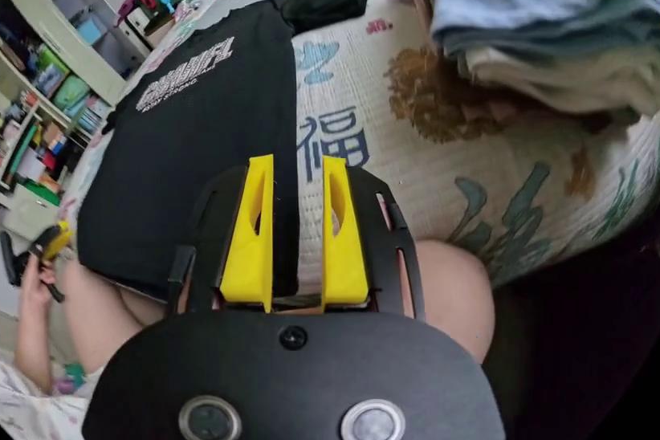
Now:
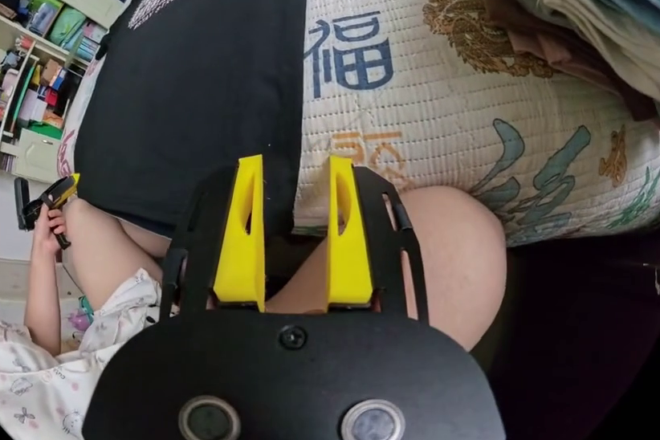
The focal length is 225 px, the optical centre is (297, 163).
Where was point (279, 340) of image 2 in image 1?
on the gripper
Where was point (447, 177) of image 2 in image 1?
[424, 232]
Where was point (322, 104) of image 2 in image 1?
[314, 186]
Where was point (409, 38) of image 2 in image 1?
[380, 125]
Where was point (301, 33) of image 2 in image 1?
[293, 128]
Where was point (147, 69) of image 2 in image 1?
[156, 151]
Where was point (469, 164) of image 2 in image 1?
[440, 218]
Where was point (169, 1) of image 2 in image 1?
[177, 91]
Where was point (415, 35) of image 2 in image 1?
[384, 123]
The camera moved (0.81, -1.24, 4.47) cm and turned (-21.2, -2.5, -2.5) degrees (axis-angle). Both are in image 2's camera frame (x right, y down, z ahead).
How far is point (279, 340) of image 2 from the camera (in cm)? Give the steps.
In image 1: it moves with the camera, so can't triangulate
Depth ≈ 4.4 cm
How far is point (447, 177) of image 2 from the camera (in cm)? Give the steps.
In image 1: (424, 232)
Lens distortion: too large to triangulate
Depth ≈ 18.1 cm
